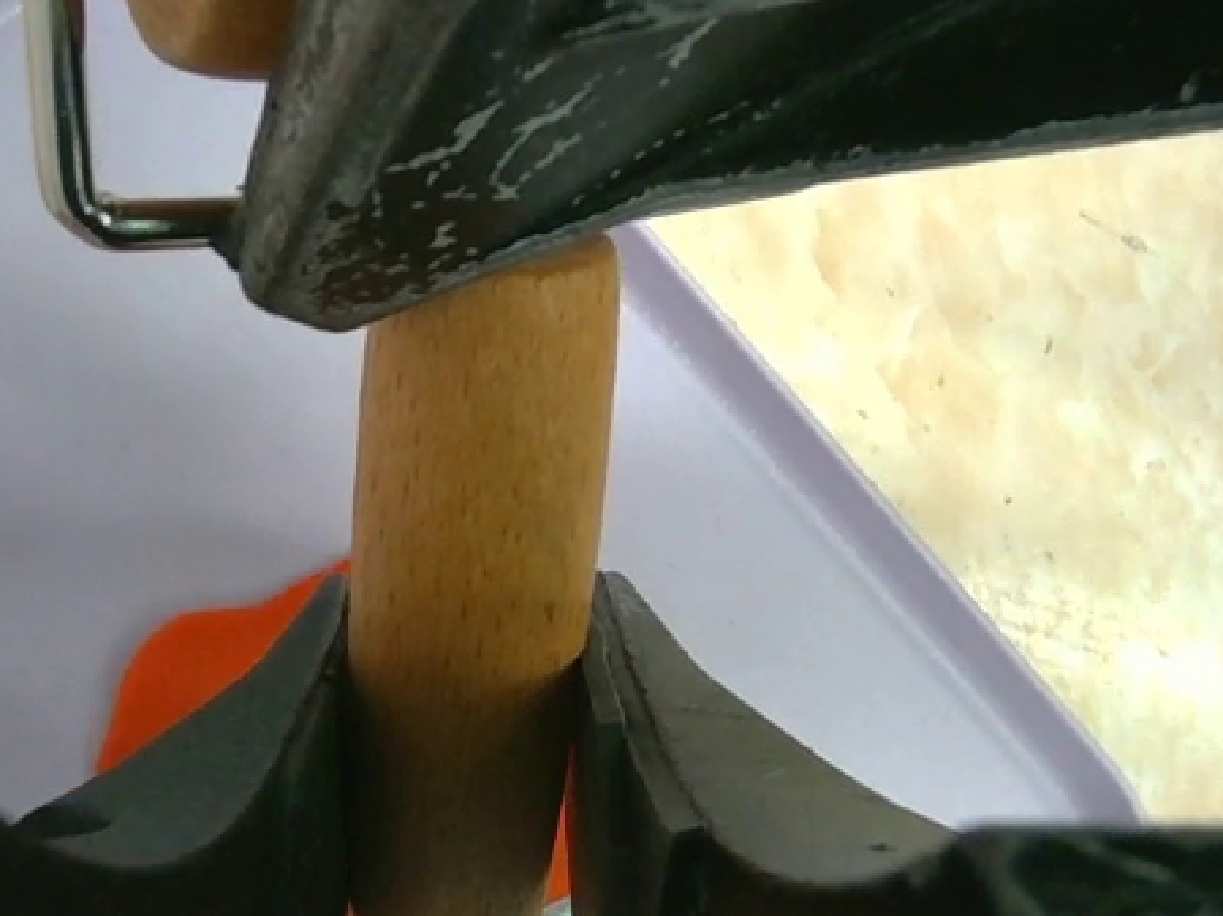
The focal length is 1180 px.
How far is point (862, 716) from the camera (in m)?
0.249
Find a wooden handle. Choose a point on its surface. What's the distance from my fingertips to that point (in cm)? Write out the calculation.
Where the fingertips would meet: pixel (481, 593), depth ≈ 14.9 cm
Wooden handle: pixel (490, 365), depth ≈ 10.0 cm
Forward = object depth - fingertip depth = 10.0 - 14.9 = -4.9 cm
Right of the fingertips ≈ 0.1 cm
Down from the fingertips ≈ -2.6 cm
Total distance = √(forward² + right² + down²) = √((-4.9)² + 0.1² + (-2.6)²) = 5.5 cm
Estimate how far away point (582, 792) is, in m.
0.113
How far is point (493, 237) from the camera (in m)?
0.079
